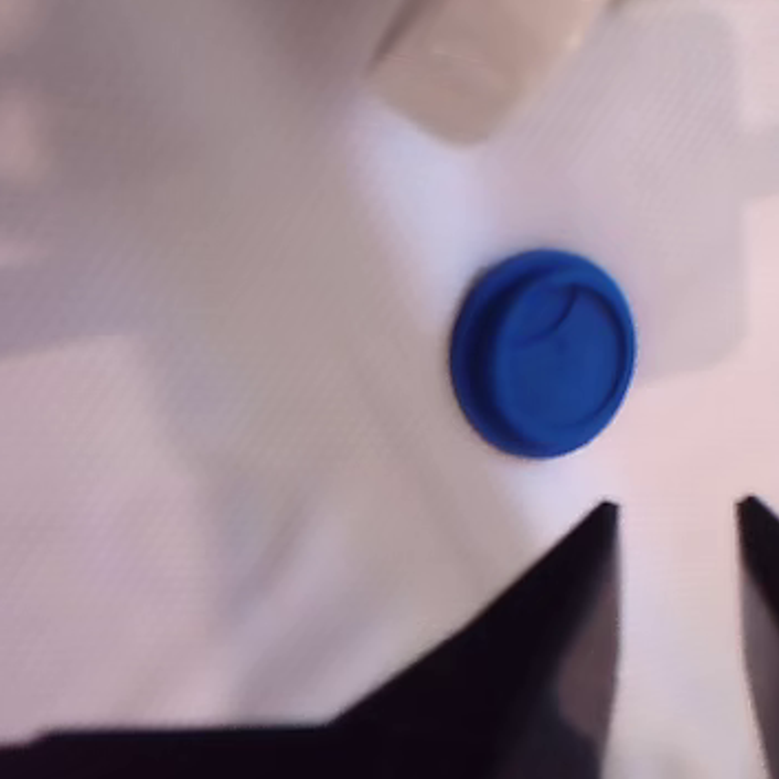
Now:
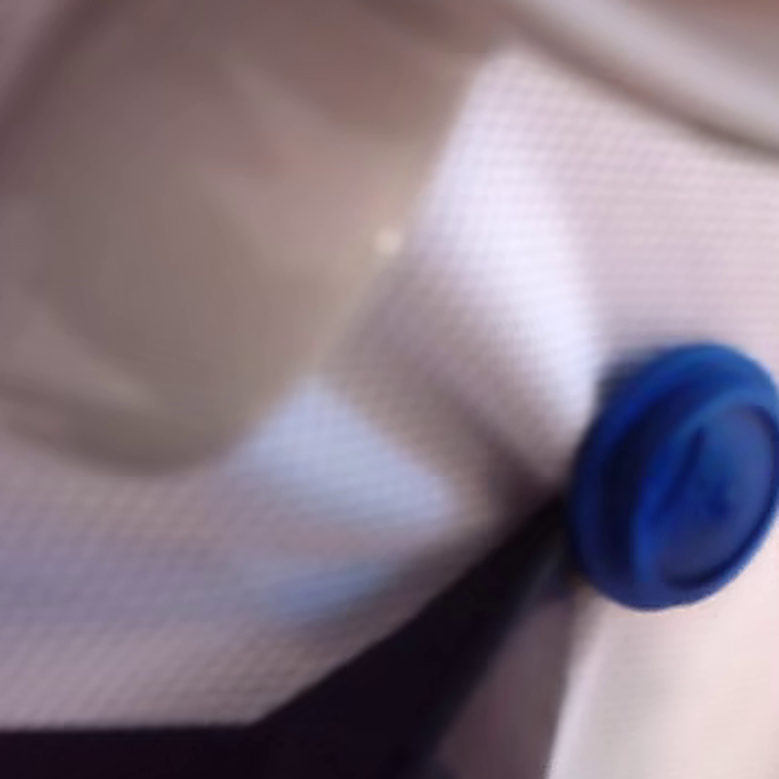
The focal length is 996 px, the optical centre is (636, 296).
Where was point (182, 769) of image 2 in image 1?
on the gripper
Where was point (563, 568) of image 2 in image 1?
on the gripper
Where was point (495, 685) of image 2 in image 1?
on the gripper
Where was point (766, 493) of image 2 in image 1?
moved
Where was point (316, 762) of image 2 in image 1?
on the gripper
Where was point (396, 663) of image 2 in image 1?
on the gripper
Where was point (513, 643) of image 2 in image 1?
on the gripper
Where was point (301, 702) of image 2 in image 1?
on the gripper
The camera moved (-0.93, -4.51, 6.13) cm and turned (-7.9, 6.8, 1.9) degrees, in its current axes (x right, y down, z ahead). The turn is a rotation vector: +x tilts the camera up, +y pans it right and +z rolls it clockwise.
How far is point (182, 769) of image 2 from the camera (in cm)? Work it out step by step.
Same point in image 1: it moves with the camera, so can't triangulate
Estimated depth ≈ 5.6 cm
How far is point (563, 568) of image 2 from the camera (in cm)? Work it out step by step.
Same point in image 1: it moves with the camera, so can't triangulate
Estimated depth ≈ 12.0 cm
